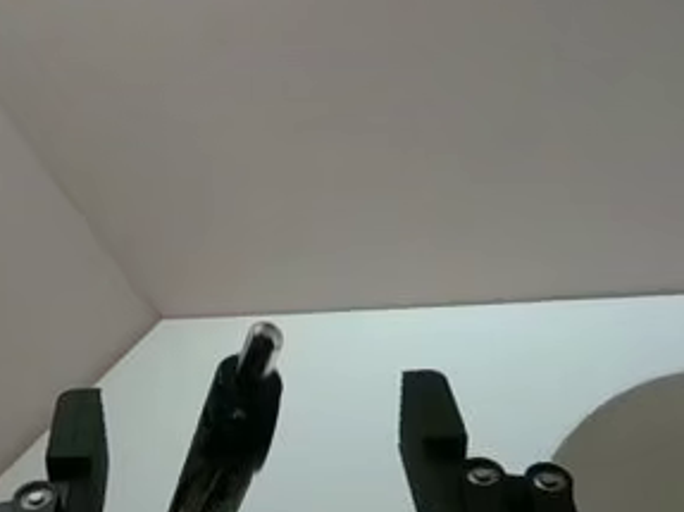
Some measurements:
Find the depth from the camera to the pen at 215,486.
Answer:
16.3 centimeters.
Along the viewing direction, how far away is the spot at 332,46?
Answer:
57.0 centimeters.
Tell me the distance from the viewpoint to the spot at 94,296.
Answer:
91.6 centimeters.
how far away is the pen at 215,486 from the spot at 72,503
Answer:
2.4 centimeters.
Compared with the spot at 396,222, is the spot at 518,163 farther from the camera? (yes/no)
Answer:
No.
